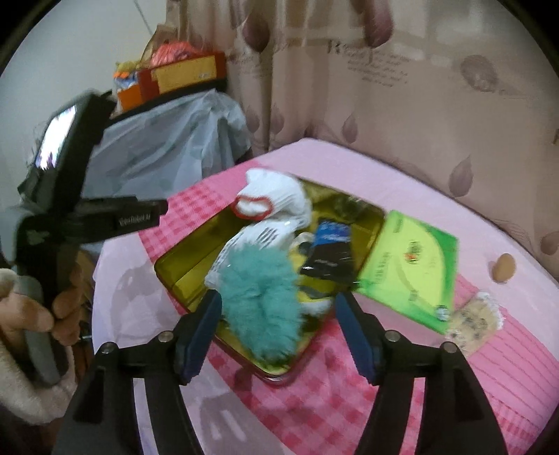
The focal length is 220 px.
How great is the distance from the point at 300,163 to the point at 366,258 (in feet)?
1.022

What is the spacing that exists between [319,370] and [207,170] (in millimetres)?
778

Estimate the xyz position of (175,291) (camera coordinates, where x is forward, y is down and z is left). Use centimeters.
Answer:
(22.9, 6.4, 12.0)

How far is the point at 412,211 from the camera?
1.055ft

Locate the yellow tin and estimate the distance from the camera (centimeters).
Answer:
(182, 259), 23.5 centimeters

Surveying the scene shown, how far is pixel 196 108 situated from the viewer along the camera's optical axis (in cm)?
66.0

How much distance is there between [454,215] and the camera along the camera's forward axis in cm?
30.9

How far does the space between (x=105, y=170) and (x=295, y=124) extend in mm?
660

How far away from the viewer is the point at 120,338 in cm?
18.7

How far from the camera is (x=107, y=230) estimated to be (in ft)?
0.343

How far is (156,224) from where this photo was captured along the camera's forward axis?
152 millimetres

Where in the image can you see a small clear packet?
(472, 322)

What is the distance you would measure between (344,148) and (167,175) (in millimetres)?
632

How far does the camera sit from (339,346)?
0.182m

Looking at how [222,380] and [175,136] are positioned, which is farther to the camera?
[175,136]

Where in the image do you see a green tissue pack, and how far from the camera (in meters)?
[409,266], 0.166 meters

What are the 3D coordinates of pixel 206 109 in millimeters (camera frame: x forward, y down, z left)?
(679, -478, 270)

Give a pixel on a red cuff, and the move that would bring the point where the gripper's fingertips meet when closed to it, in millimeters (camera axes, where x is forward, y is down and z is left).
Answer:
[269,207], offset (103, -68, 10)

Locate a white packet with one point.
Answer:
(255, 242)

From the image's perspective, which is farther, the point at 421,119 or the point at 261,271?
the point at 421,119

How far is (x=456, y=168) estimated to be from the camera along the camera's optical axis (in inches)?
11.95

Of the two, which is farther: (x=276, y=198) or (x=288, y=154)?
(x=288, y=154)

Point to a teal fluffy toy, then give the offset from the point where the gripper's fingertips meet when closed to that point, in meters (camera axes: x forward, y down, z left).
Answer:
(260, 298), offset (0.029, 0.009, 0.014)
